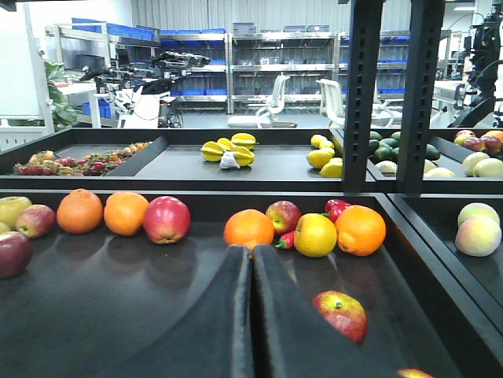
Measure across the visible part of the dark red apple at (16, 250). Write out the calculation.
True size ≈ 7.6 cm
Opposite edges: (16, 231), (16, 275)
Size in pixels = 275 - 231 = 44 px
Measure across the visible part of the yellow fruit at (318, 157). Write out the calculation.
True size ≈ 6.9 cm
Opposite edges: (311, 165), (325, 150)
Size in pixels = √((325 - 311)² + (165 - 150)²) = 21 px
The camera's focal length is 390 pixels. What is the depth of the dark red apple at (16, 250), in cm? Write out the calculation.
Depth = focal length × true size / size in pixels = 390 × 7.6 / 44 = 67.4 cm
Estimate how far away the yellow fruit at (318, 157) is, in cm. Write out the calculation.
Depth = focal length × true size / size in pixels = 390 × 6.9 / 21 = 128.1 cm
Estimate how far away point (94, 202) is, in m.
0.861
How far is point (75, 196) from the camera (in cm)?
85.0
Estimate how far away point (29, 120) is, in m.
1.689
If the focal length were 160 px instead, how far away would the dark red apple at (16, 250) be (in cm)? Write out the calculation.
Depth = focal length × true size / size in pixels = 160 × 7.6 / 44 = 27.6 cm
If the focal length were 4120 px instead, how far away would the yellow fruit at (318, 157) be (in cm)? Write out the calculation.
Depth = focal length × true size / size in pixels = 4120 × 6.9 / 21 = 1353.7 cm
